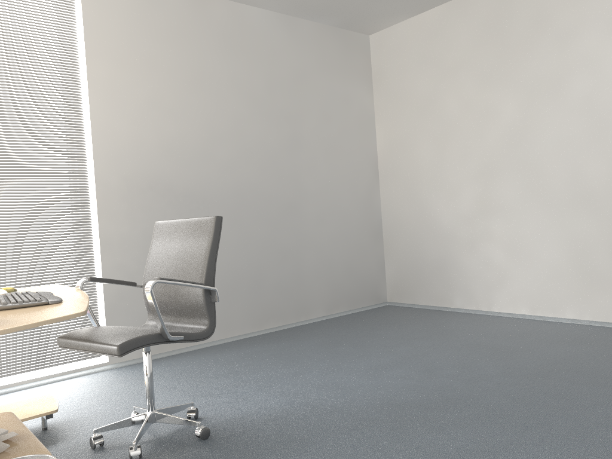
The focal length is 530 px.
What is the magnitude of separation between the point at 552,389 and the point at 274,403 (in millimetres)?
1497

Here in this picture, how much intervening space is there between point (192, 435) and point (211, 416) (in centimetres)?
24

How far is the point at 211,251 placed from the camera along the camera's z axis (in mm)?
2606

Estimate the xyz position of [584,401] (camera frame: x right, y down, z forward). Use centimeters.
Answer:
(138, 85, 263)

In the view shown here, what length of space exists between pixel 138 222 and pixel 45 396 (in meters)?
1.57

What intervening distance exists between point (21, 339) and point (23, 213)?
862 millimetres

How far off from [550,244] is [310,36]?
300cm

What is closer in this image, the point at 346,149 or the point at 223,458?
the point at 223,458

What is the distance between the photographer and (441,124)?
5226 mm

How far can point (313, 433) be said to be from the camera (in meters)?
2.46

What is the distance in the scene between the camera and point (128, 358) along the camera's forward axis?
401 centimetres

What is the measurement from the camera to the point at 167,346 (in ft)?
13.8

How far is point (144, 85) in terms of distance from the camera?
4.17 metres

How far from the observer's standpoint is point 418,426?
246cm

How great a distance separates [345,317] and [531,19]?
10.4 ft

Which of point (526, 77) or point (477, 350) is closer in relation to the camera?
point (477, 350)

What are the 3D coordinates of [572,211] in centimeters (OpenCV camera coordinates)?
(217, -15, 432)

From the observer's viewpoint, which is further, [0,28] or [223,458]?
[0,28]

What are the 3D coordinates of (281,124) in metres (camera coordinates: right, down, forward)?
(-0.23, -1.00, 5.04)

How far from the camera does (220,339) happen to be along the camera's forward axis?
4.53 meters

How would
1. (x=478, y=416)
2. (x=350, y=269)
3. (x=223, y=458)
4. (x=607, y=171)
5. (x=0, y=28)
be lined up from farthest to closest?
(x=350, y=269) > (x=607, y=171) > (x=0, y=28) > (x=478, y=416) > (x=223, y=458)

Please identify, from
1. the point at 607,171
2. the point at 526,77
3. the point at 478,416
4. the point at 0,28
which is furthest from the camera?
the point at 526,77

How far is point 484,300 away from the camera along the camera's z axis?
4982 mm
